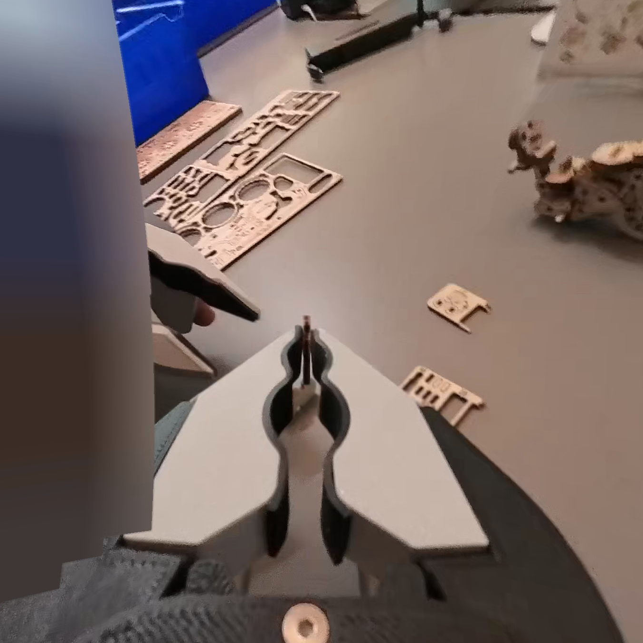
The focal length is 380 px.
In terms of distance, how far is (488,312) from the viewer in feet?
0.73

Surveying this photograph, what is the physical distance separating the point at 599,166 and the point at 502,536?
0.23 meters

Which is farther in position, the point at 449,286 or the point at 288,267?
the point at 288,267

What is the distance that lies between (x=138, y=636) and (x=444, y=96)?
461 millimetres

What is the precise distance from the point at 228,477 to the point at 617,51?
1.354 feet

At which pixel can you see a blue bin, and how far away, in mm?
(168, 57), 543 mm

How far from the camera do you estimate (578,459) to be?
16.1 cm

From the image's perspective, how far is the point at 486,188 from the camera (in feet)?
0.97

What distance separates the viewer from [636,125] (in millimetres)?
297

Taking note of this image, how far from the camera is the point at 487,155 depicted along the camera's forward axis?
0.32 m

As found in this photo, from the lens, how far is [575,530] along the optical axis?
144mm

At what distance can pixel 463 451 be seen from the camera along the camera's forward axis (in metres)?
0.08

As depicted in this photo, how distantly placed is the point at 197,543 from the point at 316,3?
847 mm

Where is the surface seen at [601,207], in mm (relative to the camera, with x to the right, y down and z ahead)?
(152, -58, 225)

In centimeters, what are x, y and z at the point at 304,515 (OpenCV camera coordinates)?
(-0.9, 9.5, 17.2)

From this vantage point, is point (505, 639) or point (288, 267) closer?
point (505, 639)

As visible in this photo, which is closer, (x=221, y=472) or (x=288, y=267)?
(x=221, y=472)

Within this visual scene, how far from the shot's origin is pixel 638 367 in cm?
18.1
